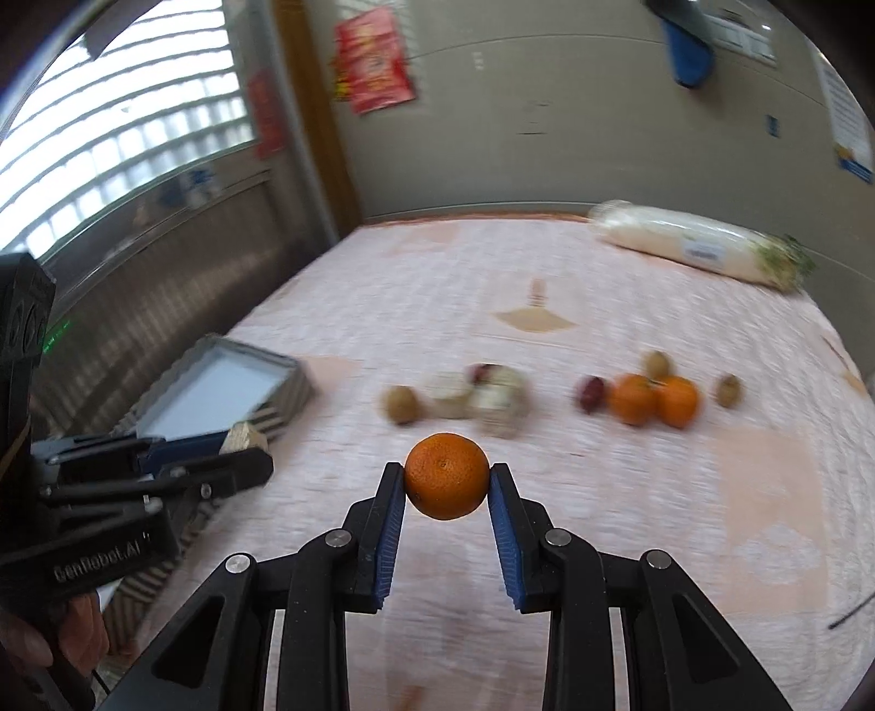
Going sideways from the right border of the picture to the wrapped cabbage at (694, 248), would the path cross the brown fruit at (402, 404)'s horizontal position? no
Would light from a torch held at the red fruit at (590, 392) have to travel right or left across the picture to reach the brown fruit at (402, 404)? left
